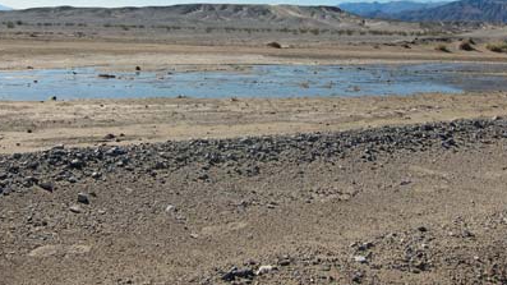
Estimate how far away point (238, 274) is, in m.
6.477
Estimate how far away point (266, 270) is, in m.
6.584
